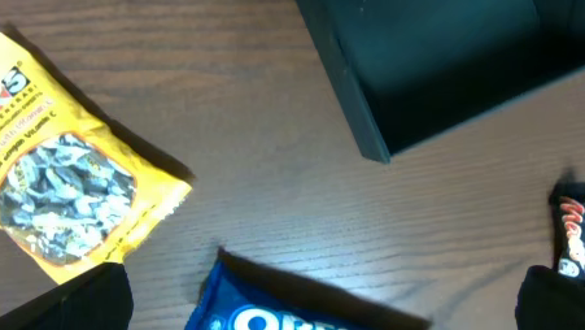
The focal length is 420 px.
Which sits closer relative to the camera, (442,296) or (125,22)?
(125,22)

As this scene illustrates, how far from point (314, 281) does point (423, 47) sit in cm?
19.9

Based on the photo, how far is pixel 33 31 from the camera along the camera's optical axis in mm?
309

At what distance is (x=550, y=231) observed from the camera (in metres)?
0.332

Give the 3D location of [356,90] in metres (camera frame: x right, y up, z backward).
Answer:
(0.037, 0.044, -0.242)

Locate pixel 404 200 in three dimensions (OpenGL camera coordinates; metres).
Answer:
(0.087, -0.028, -0.326)

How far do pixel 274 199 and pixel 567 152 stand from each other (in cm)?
24.0

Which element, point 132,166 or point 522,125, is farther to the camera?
point 522,125

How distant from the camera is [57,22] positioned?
30.9cm

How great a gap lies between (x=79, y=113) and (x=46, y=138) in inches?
1.02

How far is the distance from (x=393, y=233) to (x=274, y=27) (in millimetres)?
182

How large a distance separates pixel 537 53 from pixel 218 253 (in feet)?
0.967

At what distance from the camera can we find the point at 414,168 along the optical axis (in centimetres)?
32.5

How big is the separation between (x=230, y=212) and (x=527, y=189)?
0.775 feet

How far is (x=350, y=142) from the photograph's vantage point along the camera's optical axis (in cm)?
32.2

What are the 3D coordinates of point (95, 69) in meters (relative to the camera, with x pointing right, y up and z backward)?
(-0.143, 0.070, -0.312)

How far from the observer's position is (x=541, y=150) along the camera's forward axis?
0.327 metres

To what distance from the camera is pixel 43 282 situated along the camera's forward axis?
322 millimetres

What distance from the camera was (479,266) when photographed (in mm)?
332

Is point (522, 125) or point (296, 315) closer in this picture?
point (296, 315)

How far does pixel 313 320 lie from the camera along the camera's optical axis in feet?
0.970
